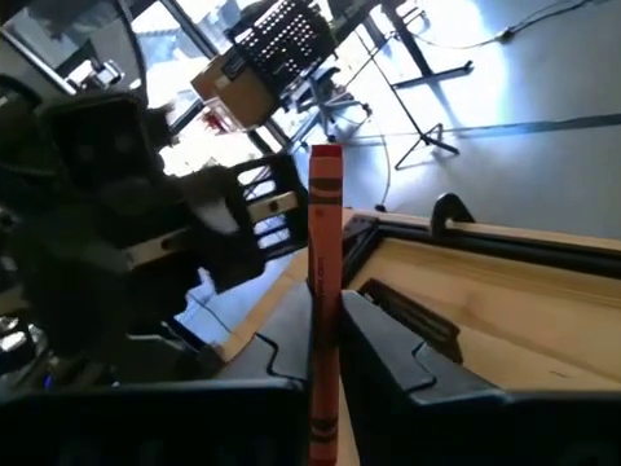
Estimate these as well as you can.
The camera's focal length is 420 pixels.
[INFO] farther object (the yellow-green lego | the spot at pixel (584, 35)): not in this picture
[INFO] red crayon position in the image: (325, 277)
